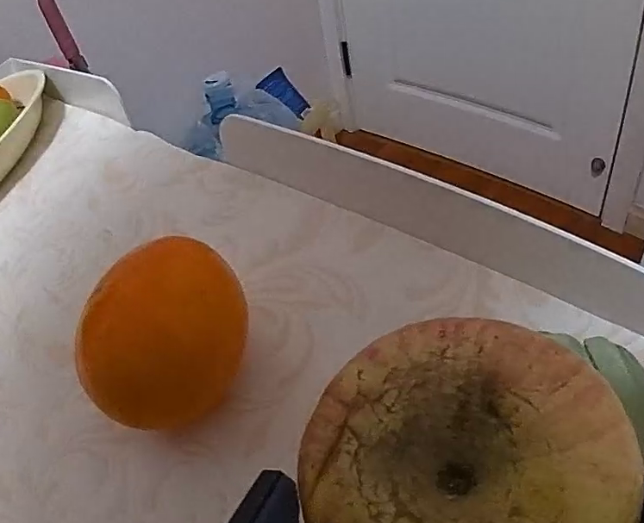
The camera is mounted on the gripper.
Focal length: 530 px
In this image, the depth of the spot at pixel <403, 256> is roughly 186 mm.
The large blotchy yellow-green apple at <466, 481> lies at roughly 83 mm from the camera.
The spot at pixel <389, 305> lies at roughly 178 mm from the camera.
